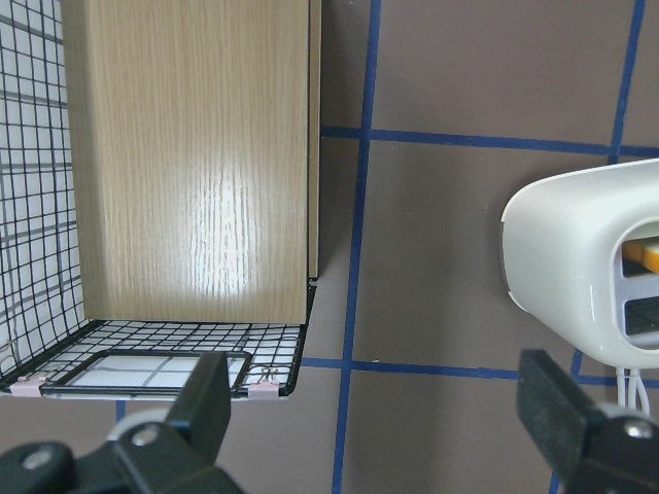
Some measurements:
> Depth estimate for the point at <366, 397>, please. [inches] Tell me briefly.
The point at <366, 397> appears at a camera distance of 20in.
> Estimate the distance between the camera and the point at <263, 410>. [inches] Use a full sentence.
Seen from the camera, the point at <263, 410> lies at a depth of 20in.
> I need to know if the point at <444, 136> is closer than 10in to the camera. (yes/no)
no
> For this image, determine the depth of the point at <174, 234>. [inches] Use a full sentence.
Judging by eye, the point at <174, 234> is 17in from the camera.
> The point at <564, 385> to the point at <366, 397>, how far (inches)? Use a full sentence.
The point at <366, 397> lies at a distance from the point at <564, 385> of about 16in.
